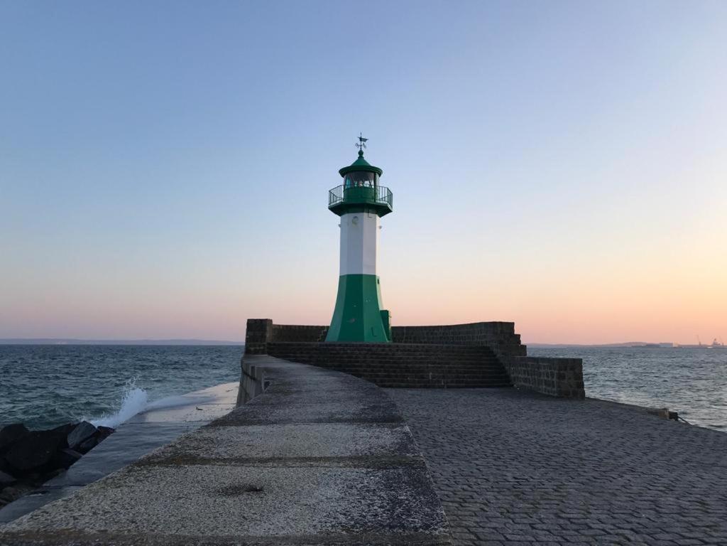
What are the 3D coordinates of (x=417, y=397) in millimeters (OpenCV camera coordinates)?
(1356, 3093, 12211)

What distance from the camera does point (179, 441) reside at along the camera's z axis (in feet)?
12.8

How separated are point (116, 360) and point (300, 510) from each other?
85.4m

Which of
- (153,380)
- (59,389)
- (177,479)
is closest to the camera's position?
(177,479)

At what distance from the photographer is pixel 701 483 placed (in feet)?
17.3

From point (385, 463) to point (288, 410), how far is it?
2525mm

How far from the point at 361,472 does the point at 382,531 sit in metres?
0.94

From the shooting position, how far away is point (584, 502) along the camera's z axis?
178 inches

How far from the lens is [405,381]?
48.7 ft

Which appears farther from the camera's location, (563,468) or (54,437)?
(54,437)

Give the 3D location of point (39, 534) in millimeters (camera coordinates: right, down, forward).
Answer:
(-1384, 1117, 2088)

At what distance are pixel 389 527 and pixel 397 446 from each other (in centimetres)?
158

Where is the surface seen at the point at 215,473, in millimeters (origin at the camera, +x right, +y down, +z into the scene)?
(-916, 1242, 3027)

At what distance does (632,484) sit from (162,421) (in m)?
16.7

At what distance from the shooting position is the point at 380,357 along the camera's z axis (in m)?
16.5

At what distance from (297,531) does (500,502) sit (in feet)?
9.87

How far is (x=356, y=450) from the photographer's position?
3.62 m

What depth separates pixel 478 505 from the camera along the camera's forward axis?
4.43 meters

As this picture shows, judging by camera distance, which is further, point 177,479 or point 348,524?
point 177,479

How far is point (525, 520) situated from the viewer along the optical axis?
4102 millimetres

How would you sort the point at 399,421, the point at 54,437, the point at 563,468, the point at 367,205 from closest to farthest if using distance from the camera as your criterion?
the point at 399,421
the point at 563,468
the point at 54,437
the point at 367,205

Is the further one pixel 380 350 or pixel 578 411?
pixel 380 350

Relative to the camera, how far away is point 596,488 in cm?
498
